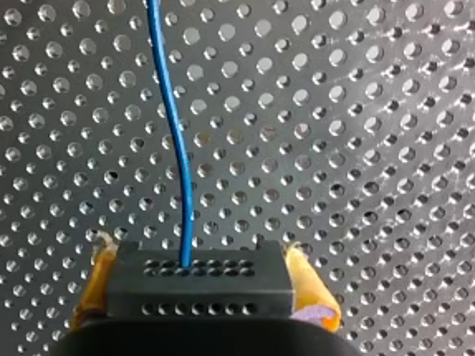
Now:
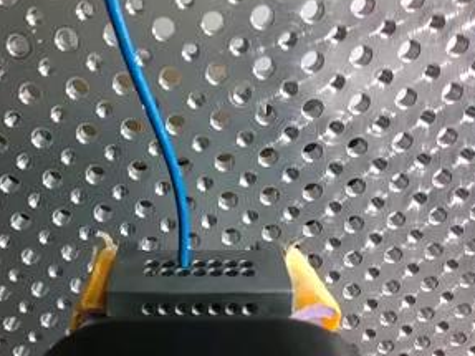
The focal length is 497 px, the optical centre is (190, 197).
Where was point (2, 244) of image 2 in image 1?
hidden
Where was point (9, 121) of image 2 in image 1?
[160, 218]
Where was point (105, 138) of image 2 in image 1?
[223, 231]
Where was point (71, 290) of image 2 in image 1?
hidden
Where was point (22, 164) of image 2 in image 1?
[164, 245]
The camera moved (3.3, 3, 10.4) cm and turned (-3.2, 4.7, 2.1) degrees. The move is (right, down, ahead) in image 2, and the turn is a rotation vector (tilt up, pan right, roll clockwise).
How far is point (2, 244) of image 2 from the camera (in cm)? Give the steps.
In image 1: hidden, so can't triangulate
Depth ≈ 24.8 cm
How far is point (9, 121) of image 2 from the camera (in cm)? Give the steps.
In image 1: (160, 218)
Lens distortion: small
With the camera's turn undone = (160, 218) rotated by (3.2, -4.7, -2.1) degrees = (119, 192)
Disparity in x = 119 - 9 = 110 px
Pixels from centre = 119 - 190 = -71 px
Depth = (focal length * move right - pixels from centre * move ahead) / disparity = (497 * 3.3 - (-71) * 10.4) / 110 = (1640.1 - (-738.4)) / 110 = 2378.5 / 110 = 21.6 cm
